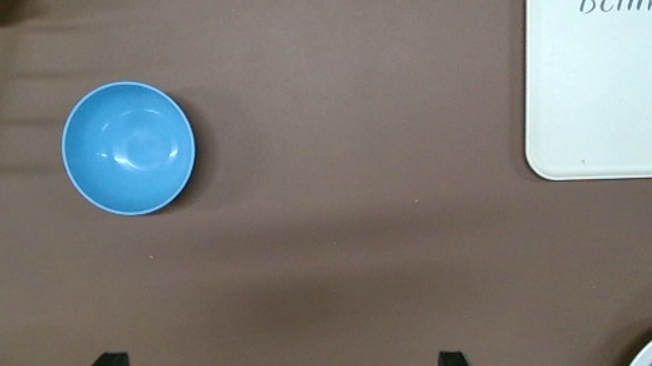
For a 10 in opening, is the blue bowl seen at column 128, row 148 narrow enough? Yes.
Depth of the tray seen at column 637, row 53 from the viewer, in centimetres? I'd estimate 55.5 cm.
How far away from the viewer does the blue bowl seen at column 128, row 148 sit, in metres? Its depth is about 0.560 m.
